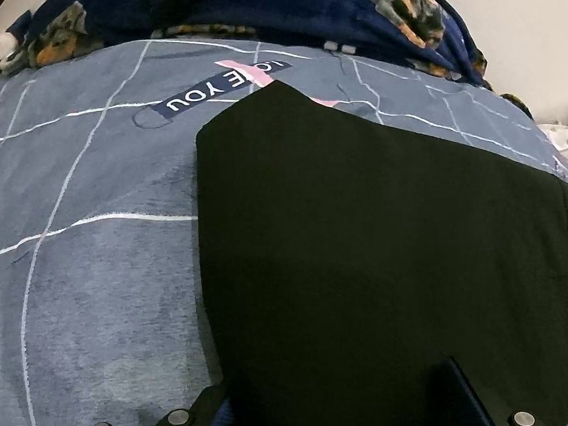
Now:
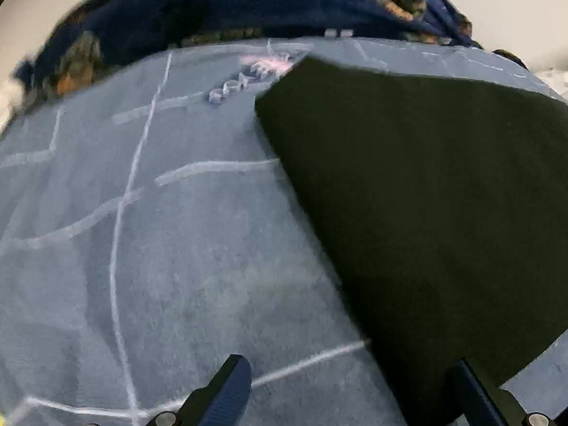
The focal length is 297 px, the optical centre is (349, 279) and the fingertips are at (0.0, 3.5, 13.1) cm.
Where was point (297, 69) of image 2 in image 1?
[257, 97]
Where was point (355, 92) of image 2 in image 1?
[323, 136]
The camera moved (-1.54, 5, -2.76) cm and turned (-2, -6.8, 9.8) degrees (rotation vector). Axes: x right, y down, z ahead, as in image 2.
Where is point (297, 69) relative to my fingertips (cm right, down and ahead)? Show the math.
Same point in image 1: (257, 97)
Lens distortion: too large to triangulate
Depth by eye ≈ 18.1 cm
Right of the camera ≈ -4.0 cm
Down from the camera ≈ -15.8 cm
Offset = (right, down, depth) − fingertips = (-4.0, -15.8, 18.1) − (0.0, 3.5, 13.1) = (-4.0, -19.3, 5.0) cm
Would the fingertips close on that exact spot? no
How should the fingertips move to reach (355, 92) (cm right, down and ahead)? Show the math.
Same point in image 1: (323, 136)
Lens distortion: too large to triangulate
Depth by eye ≈ 17.5 cm
Right of the camera ≈ 0.4 cm
Down from the camera ≈ -12.8 cm
Offset = (right, down, depth) − fingertips = (0.4, -12.8, 17.5) − (0.0, 3.5, 13.1) = (0.4, -16.3, 4.4) cm
Would the fingertips close on that exact spot? no
